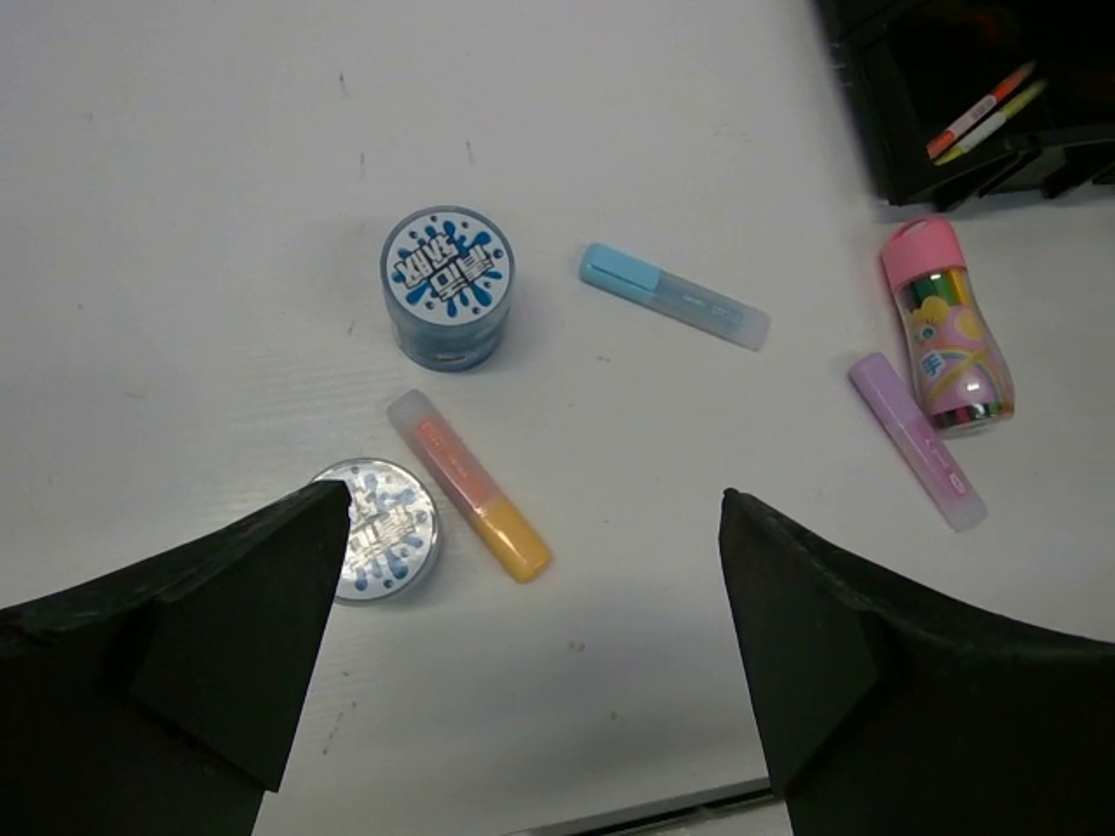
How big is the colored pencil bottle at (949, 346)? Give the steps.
Real span ≈ 13.3 cm
Endpoints: (909, 223), (977, 428)
Span in pixels = sqrt((977 - 909)^2 + (428 - 223)^2) = 216 px
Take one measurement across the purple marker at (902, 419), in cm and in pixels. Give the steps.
Real span ≈ 12.0 cm
Endpoints: (863, 361), (975, 525)
Span in pixels = sqrt((975 - 863)^2 + (525 - 361)^2) = 199 px
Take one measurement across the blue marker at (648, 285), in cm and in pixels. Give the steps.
Real span ≈ 11.9 cm
Endpoints: (582, 258), (766, 334)
Span in pixels = sqrt((766 - 582)^2 + (334 - 258)^2) = 199 px
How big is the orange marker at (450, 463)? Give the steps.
Real span ≈ 11.8 cm
Endpoints: (398, 399), (539, 573)
Span in pixels = sqrt((539 - 398)^2 + (573 - 399)^2) = 224 px
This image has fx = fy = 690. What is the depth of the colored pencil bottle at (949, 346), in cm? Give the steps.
Distance = focal length * real span / span in pixels = 690 * 13.3 / 216 = 42.5 cm
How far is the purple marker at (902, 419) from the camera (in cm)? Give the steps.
Distance = focal length * real span / span in pixels = 690 * 12.0 / 199 = 41.6 cm
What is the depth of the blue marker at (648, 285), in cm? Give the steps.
Distance = focal length * real span / span in pixels = 690 * 11.9 / 199 = 41.3 cm
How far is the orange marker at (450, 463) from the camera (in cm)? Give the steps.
Distance = focal length * real span / span in pixels = 690 * 11.8 / 224 = 36.3 cm
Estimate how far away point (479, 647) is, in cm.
35.4
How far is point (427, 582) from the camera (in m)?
0.357
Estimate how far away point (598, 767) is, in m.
0.350
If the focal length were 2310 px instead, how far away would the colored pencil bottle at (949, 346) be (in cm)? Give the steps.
Distance = focal length * real span / span in pixels = 2310 * 13.3 / 216 = 142.2 cm
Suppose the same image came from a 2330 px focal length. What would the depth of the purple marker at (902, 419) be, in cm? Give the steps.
Distance = focal length * real span / span in pixels = 2330 * 12.0 / 199 = 140.5 cm
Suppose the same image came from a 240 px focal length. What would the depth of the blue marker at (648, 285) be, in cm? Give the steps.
Distance = focal length * real span / span in pixels = 240 * 11.9 / 199 = 14.4 cm
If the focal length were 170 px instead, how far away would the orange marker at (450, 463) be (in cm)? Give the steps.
Distance = focal length * real span / span in pixels = 170 * 11.8 / 224 = 9.0 cm
